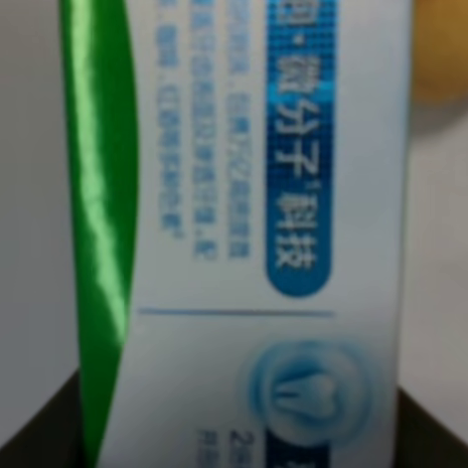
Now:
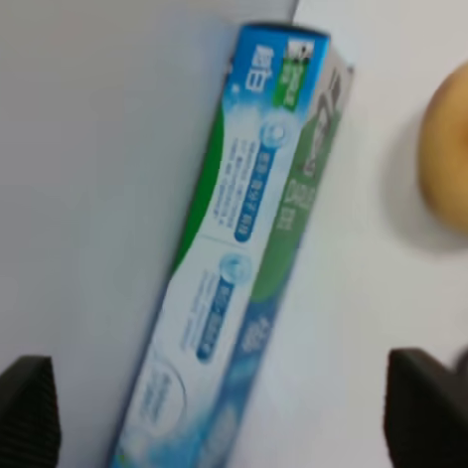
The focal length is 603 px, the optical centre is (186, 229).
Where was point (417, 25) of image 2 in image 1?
out of view
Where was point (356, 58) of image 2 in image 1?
out of view
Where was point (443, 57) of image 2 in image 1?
out of view
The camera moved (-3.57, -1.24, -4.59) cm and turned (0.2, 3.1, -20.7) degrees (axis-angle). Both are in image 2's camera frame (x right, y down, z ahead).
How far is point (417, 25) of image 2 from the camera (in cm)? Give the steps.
Match in image 1: out of view, so can't triangulate
Depth ≈ 26.0 cm
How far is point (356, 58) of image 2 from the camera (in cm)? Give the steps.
Match in image 1: out of view, so can't triangulate
Depth ≈ 27.3 cm
